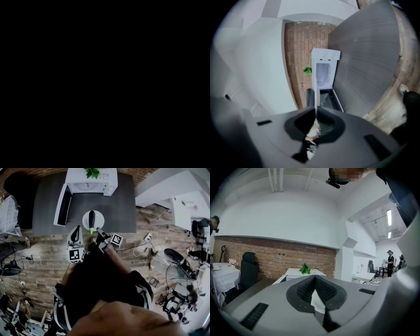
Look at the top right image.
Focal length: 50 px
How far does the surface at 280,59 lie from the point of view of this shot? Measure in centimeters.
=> 55.3 cm
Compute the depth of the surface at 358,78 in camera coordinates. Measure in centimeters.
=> 24.0 cm
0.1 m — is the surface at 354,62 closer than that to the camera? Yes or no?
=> no
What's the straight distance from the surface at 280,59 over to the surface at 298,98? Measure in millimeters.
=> 897 mm
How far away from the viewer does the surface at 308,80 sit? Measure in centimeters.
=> 90.9 cm
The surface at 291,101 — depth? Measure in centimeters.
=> 98.5 cm
